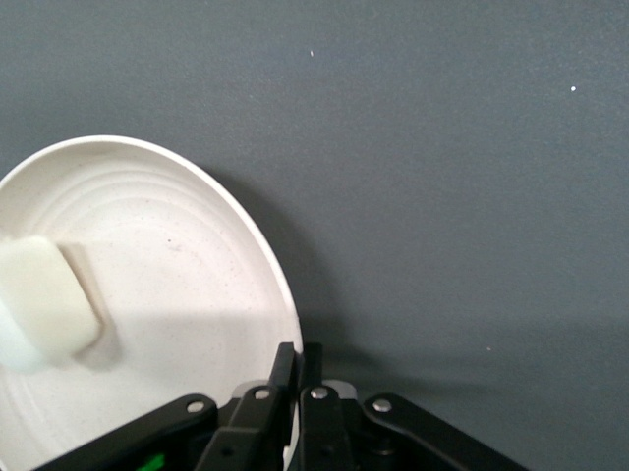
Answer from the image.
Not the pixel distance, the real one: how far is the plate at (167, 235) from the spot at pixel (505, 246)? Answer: 5.9 in
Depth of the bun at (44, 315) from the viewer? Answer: 6.7 in
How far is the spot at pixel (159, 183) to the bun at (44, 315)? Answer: 3.1 in
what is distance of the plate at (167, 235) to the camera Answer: 6.9 in
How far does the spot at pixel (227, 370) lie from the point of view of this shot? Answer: 6.9 in
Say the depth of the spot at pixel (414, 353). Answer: 6.6 in
